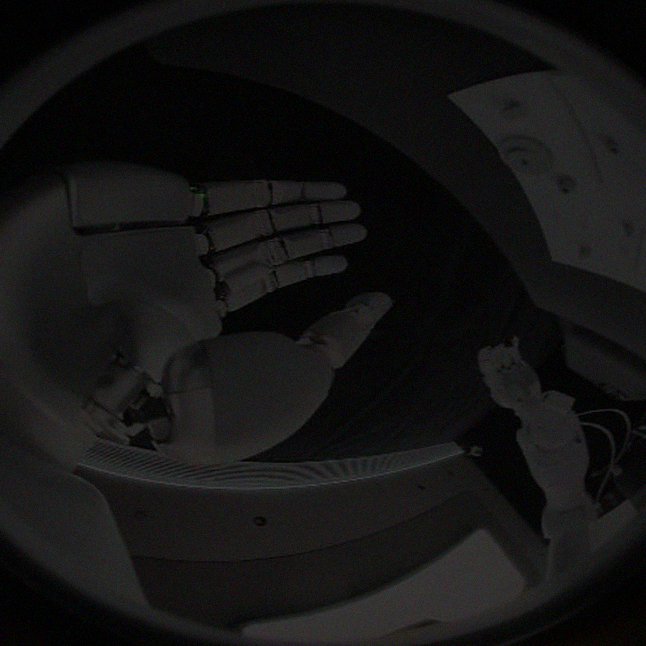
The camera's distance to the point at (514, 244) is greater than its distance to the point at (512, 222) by 6 cm.
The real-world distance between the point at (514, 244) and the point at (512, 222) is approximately 9 cm.
